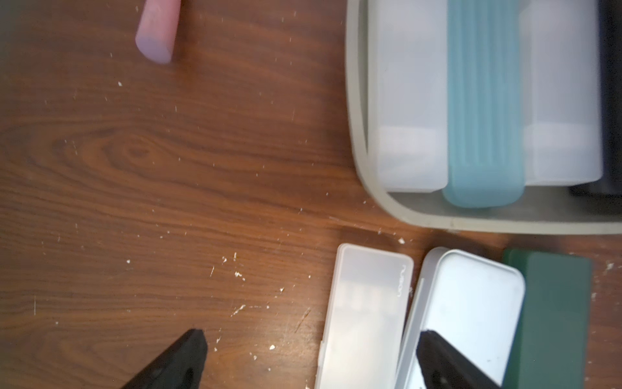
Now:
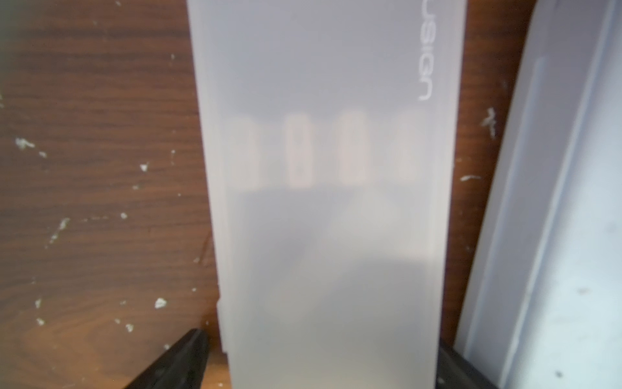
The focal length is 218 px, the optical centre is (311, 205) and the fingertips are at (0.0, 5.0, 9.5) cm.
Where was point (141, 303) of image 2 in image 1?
[263, 346]
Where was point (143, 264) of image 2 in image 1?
[269, 328]
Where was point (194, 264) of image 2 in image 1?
[291, 331]
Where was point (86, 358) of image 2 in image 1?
[229, 370]
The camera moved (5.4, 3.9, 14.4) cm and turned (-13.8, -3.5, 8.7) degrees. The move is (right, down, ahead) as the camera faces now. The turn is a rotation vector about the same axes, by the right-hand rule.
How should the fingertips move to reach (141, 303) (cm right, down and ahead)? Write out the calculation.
Same point in image 1: (263, 346)
Lens distortion: small
With the camera's turn undone = (263, 346) rotated by (13.8, 3.5, -8.7) degrees = (297, 284)
Shift in x = 297 - 141 = 156 px
Pixels from centre = 297 - 311 = -14 px
Depth = (focal length * move right - pixels from centre * move ahead) / shift = (218 * 5.4 - (-14) * 14.4) / 156 = (1177.2 - (-201.6)) / 156 = 1378.8 / 156 = 8.8 cm
Right of the camera: about -6.9 cm
Down from the camera: about 3.7 cm
Offset = (right, down, depth) - fingertips = (-6.9, 3.7, 8.8) - (0.0, 5.0, 9.5) = (-6.9, -1.3, -0.7) cm
Is that point where the fingertips would close? no
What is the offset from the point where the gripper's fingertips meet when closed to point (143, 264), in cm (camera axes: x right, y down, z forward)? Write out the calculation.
Same point in image 1: (269, 328)
Lens distortion: small
With the camera's turn undone = (269, 328) rotated by (13.8, 3.5, -8.7) degrees = (299, 269)
Shift in x = 299 - 143 = 156 px
Pixels from centre = 299 - 311 = -12 px
Depth = (focal length * move right - pixels from centre * move ahead) / shift = (218 * 5.4 - (-12) * 14.4) / 156 = (1177.2 - (-172.8)) / 156 = 1350 / 156 = 8.7 cm
Right of the camera = (x - centre x) * depth / focal length = (143 - 311) * 8.7 / 218 = -6.7 cm
Down from the camera = (y - centre y) * depth / focal length = (264 - 205) * 8.7 / 218 = 2.4 cm
Offset = (right, down, depth) - fingertips = (-6.7, 2.4, 8.7) - (0.0, 5.0, 9.5) = (-6.7, -2.6, -0.8) cm
Is that point where the fingertips would close? no
